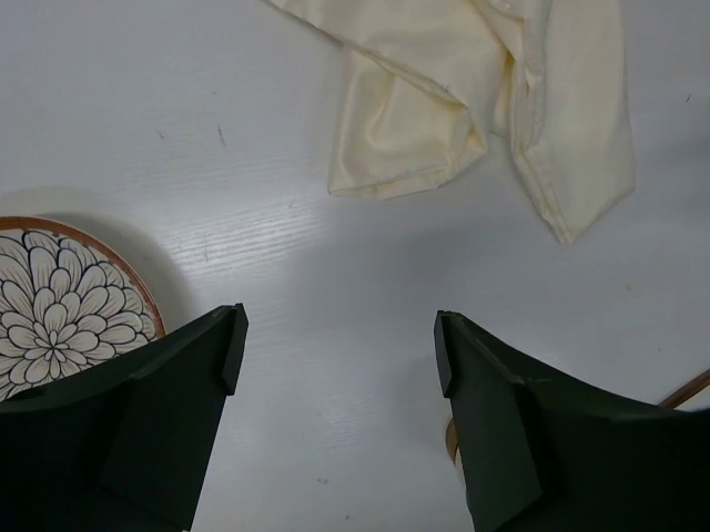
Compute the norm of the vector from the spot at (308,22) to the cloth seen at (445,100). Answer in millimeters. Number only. 117
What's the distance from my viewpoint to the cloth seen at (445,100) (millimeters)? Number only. 321
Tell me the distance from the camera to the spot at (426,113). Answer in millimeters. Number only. 327
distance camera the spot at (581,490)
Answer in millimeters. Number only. 62
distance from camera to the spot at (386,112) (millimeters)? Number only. 326
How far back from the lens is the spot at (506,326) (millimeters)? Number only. 358
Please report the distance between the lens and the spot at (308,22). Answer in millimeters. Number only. 322
